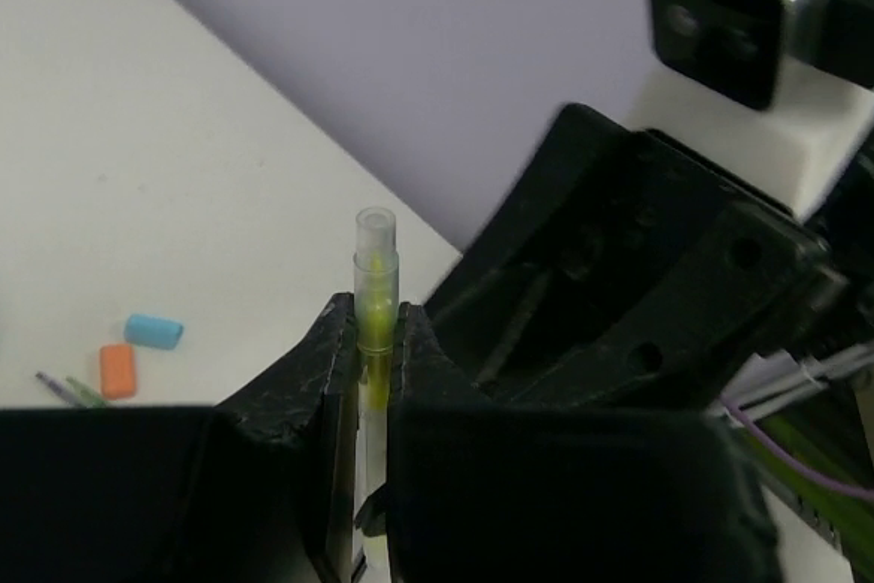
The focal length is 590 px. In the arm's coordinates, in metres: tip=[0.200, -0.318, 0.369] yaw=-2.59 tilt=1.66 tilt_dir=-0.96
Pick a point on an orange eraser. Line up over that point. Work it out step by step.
Orange eraser: at (120, 380)
Where the gripper would land: below the picture
Gap right in the picture ≈ -0.048 m
Gap up in the picture ≈ 0.147 m
Picture right, in the arm's axes = (cos(yaw), sin(yaw)) = (cos(-2.59), sin(-2.59)) = (-0.852, -0.524)
Picture up, in the arm's axes = (-sin(yaw), cos(yaw)) = (0.524, -0.852)
Move = gap right × picture right + gap up × picture up = -0.048 × (-0.852, -0.524) + 0.147 × (0.524, -0.852) = (0.118, -0.100) m
New position = tip + move = (0.200, -0.318) + (0.118, -0.100) = (0.318, -0.418) m
Length of the move = √(0.118² + (-0.100)²) = 0.155 m
Lined up to begin with (within 0.02 m)? 0.155 ≥ 0.02, so no
